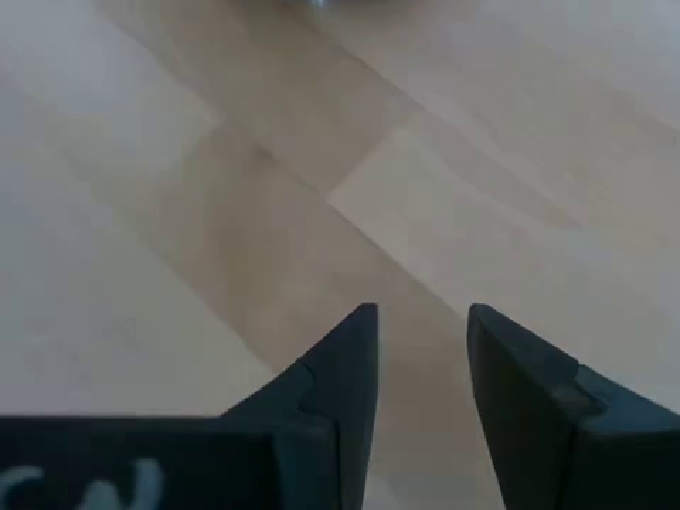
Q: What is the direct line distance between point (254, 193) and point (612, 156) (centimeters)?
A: 12
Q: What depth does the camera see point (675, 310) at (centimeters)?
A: 12
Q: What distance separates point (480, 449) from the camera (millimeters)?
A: 119
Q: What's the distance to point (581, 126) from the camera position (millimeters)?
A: 148
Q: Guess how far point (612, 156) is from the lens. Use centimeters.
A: 14
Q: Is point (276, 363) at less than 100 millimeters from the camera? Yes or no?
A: No.
